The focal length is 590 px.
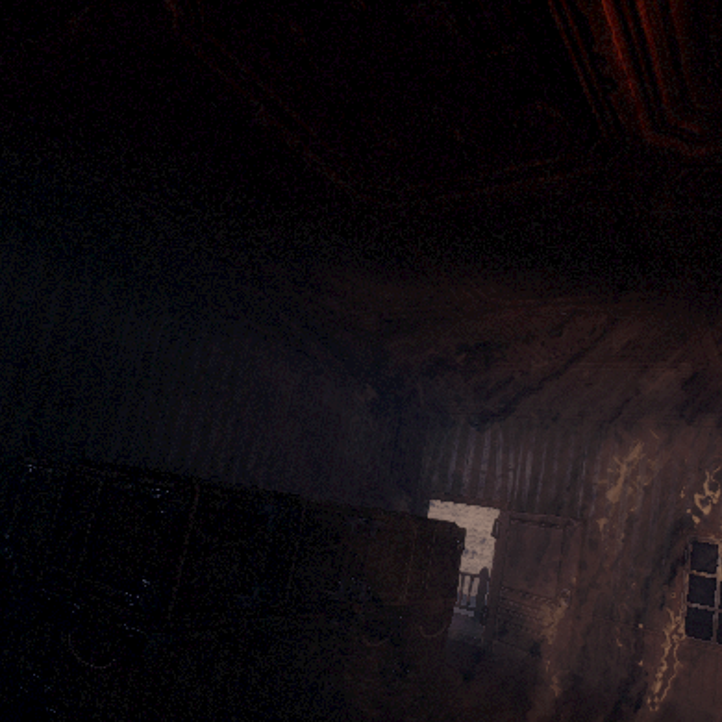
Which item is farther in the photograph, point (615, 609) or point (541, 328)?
point (615, 609)

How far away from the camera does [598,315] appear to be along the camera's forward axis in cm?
542

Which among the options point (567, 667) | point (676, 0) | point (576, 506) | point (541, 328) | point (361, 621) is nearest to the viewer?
point (676, 0)

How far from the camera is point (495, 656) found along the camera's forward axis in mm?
8320

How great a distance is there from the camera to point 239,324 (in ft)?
24.4

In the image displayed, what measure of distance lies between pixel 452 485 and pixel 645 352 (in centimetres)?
478

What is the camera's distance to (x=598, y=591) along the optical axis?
8.06 m

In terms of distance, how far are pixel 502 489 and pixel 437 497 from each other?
1193 mm

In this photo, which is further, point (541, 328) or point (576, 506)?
point (576, 506)

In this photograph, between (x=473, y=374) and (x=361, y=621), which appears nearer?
(x=361, y=621)

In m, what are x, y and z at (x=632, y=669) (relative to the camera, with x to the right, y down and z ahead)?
(3.74, 4.25, 7.44)

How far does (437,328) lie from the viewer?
6729 millimetres

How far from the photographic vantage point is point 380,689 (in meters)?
5.83

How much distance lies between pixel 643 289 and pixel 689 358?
1817 millimetres

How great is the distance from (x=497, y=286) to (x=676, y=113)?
2.48 metres

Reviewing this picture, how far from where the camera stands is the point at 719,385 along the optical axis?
6.67 meters

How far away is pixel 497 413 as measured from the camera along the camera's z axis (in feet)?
32.4

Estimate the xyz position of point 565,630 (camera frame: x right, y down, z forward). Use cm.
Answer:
(283, 372, 759)

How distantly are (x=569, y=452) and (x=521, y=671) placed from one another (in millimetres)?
3325

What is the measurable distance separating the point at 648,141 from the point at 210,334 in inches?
205

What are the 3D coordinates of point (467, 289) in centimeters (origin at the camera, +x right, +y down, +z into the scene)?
(101, -64, 549)

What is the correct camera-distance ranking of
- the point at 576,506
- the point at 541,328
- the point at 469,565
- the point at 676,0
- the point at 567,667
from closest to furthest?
the point at 676,0 < the point at 541,328 < the point at 567,667 < the point at 576,506 < the point at 469,565

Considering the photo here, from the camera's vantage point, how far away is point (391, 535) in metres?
5.97
